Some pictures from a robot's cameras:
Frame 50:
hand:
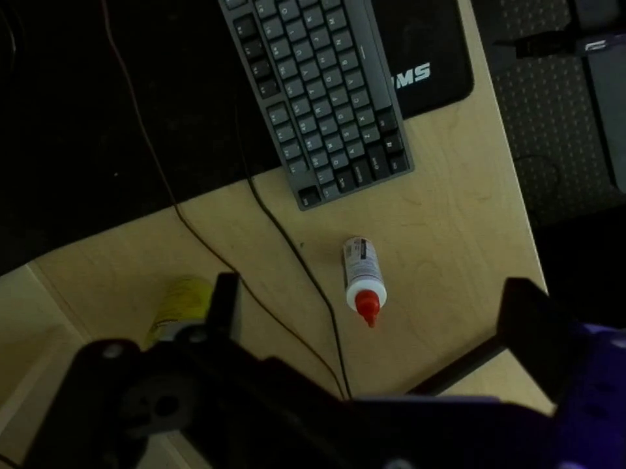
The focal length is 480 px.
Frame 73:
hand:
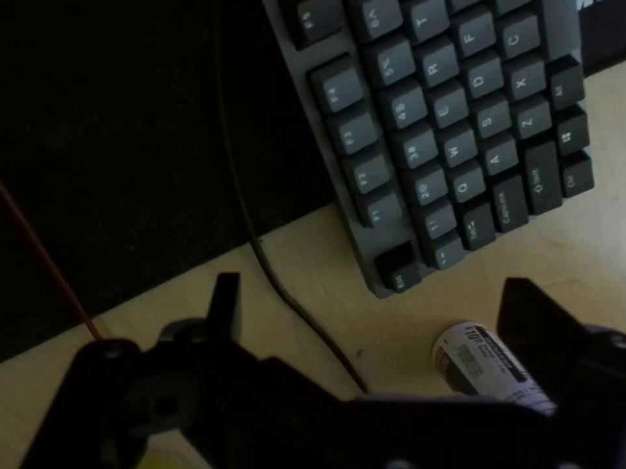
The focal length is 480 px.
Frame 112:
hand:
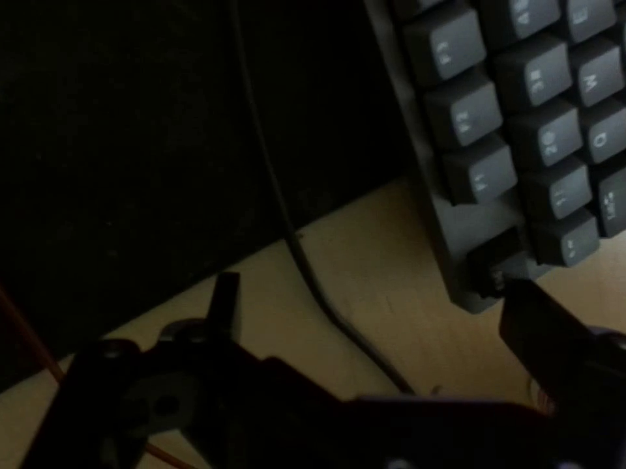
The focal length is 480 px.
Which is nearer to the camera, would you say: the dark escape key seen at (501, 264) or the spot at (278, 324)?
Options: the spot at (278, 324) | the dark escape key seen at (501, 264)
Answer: the dark escape key seen at (501, 264)
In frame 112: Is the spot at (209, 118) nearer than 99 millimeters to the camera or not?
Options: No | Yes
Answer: No
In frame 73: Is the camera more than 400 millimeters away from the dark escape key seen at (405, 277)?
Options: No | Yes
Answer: No
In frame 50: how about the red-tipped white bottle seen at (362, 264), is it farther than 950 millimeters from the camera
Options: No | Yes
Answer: No
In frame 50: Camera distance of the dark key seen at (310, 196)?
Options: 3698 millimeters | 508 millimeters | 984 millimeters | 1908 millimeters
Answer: 508 millimeters
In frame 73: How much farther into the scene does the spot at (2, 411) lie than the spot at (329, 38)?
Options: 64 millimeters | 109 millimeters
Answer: 64 millimeters
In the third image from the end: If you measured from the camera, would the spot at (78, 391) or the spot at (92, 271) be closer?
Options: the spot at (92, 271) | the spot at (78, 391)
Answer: the spot at (78, 391)
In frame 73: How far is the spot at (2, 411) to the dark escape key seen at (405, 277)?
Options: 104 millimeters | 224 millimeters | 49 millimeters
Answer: 224 millimeters
